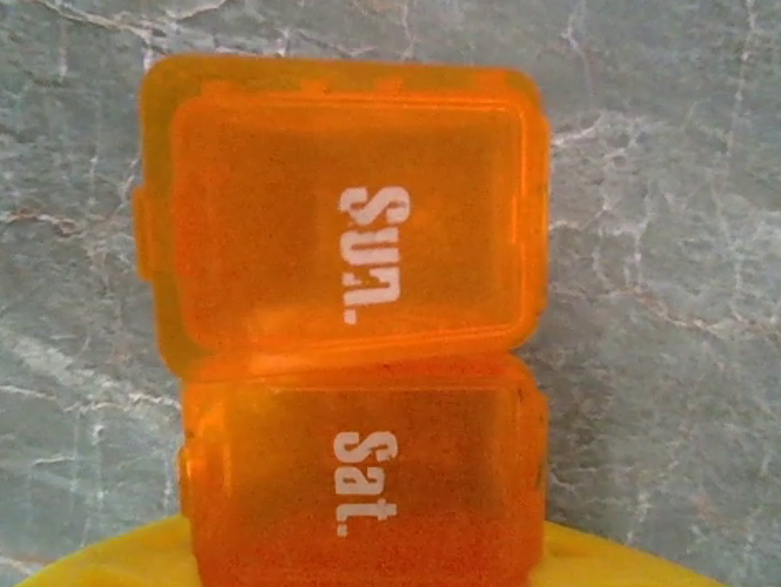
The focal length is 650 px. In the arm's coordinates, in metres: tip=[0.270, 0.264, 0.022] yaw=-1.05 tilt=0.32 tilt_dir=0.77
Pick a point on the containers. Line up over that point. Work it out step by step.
Containers: pixel (343, 458)
Spot straight below the gripper: (384, 546)
Gap right in the image ~ -0.003 m
Gap up in the image ~ 0.021 m
Image right, in the arm's axes = (cos(yaw), sin(yaw)) = (cos(-1.05), sin(-1.05)) = (0.498, -0.867)
Image up, in the arm's axes = (-sin(yaw), cos(yaw)) = (0.867, 0.498)
Move = gap right * image right + gap up * image up = -0.003 * (0.498, -0.867) + 0.021 * (0.867, 0.498) = (0.017, 0.013) m
Goal = tip + move = (0.270, 0.264) + (0.017, 0.013) = (0.287, 0.277) m
Distance to move = sqrt(0.017**2 + 0.013**2) = 0.021 m
Lined up before the move (within 0.02 m)? 0.021 >= 0.02, so no
